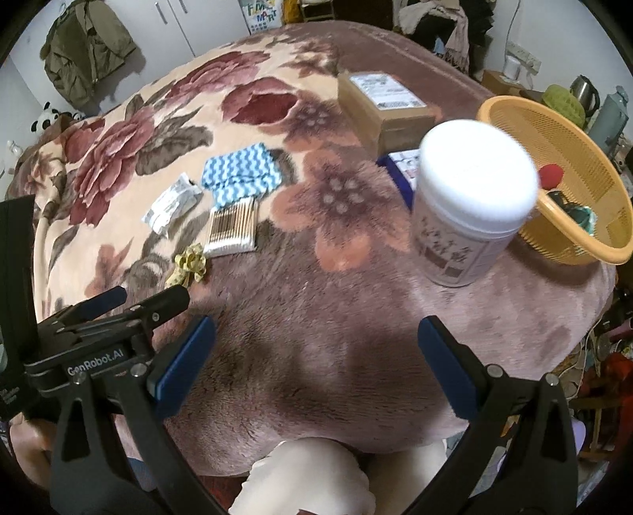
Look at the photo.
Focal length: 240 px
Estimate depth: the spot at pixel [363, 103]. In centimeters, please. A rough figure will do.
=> about 29cm
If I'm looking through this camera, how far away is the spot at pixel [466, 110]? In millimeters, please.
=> about 331mm
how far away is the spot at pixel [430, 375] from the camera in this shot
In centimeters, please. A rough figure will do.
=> about 19cm
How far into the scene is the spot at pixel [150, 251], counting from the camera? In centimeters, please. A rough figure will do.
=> about 32cm
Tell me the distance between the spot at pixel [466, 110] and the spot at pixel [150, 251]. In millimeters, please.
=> about 601mm
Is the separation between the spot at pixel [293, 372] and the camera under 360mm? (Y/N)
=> Y
